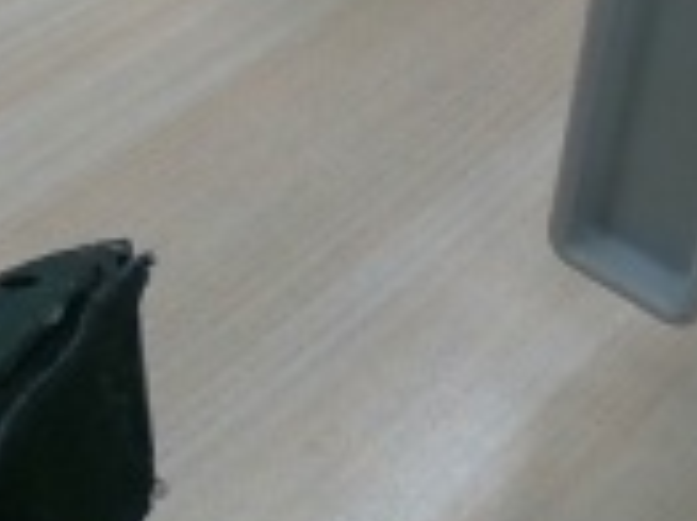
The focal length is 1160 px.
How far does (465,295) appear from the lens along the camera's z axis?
0.17m

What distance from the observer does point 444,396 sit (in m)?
0.16

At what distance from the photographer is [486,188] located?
0.18m

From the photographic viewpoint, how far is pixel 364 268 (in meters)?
0.17

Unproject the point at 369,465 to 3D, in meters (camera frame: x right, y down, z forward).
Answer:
(0.003, 0.027, 0.155)

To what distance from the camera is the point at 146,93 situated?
199 millimetres

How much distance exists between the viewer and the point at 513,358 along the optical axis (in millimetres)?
163

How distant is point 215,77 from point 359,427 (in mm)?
73

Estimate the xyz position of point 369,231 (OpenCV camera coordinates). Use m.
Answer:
(0.004, -0.005, 0.179)

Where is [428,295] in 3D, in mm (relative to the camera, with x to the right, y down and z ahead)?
(12, 5, 171)

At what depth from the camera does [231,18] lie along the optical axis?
20.9cm

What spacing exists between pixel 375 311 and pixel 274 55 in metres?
0.06

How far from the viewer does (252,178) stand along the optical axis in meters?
0.19

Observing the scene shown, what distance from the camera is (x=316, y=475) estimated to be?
0.15 m
